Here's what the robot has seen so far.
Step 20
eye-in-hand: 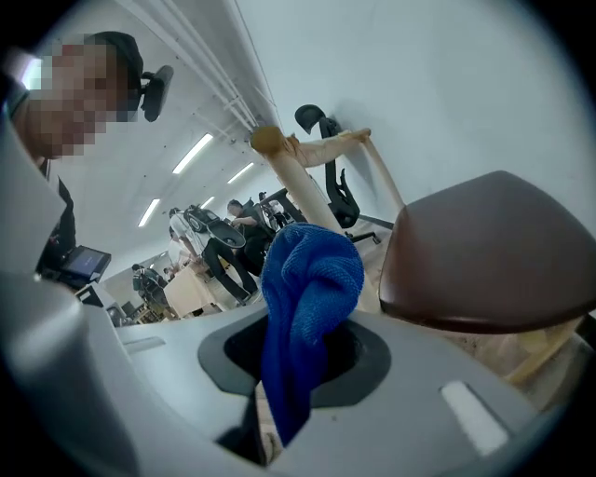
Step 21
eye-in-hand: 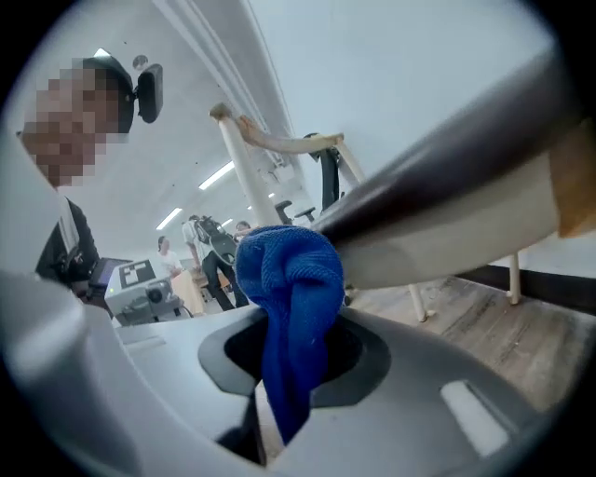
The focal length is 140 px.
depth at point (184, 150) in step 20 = 2.545m.
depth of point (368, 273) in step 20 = 0.832m.
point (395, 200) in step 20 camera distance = 0.362m.
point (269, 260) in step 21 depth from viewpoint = 0.072m.
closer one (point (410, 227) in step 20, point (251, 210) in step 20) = Point (410, 227) in step 20.
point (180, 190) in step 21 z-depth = 3.302m.
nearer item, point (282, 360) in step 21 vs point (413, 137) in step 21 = Point (282, 360) in step 21.
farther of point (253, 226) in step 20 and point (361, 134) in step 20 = Point (253, 226) in step 20.
